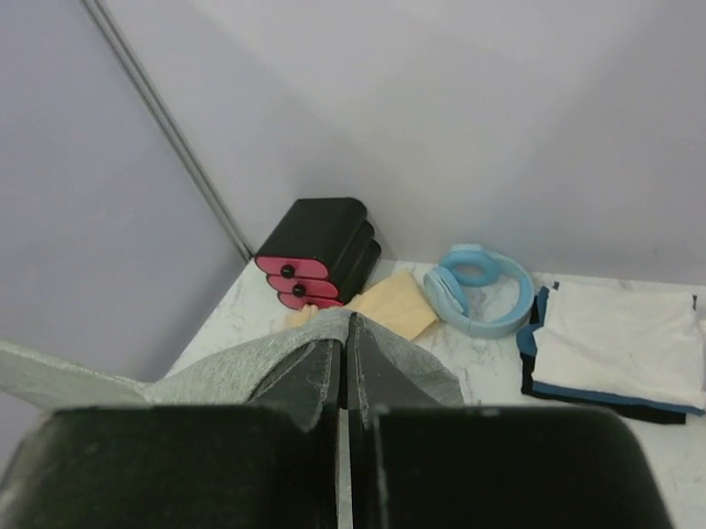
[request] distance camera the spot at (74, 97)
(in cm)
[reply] 82.6
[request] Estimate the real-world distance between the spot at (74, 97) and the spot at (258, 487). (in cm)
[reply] 101.4
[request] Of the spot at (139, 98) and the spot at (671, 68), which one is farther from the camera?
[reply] spot at (139, 98)
